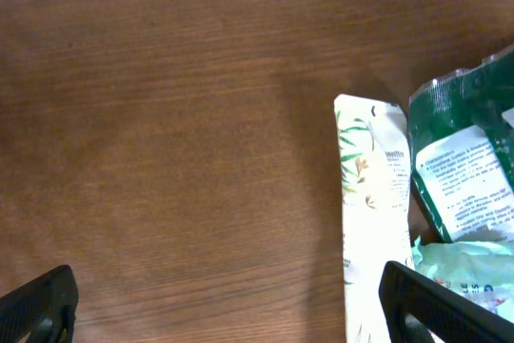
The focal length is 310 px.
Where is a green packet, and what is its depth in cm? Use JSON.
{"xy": [471, 108], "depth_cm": 22.2}
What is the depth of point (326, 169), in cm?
23.7
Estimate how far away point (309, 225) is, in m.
0.235
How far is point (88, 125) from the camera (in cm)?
24.2
